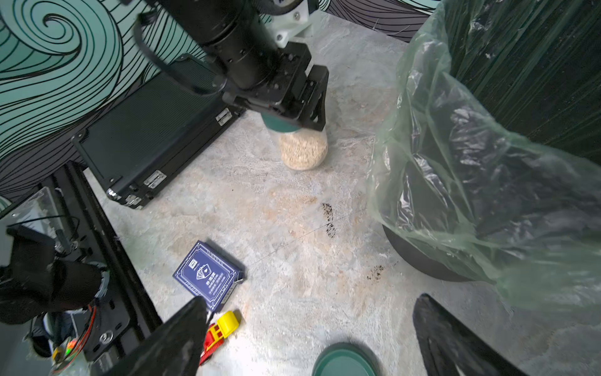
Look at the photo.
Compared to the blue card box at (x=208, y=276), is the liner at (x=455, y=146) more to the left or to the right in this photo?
right
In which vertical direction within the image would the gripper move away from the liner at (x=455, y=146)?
down
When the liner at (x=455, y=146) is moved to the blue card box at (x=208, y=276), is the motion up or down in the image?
down
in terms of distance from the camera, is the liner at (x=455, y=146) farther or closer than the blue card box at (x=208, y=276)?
closer
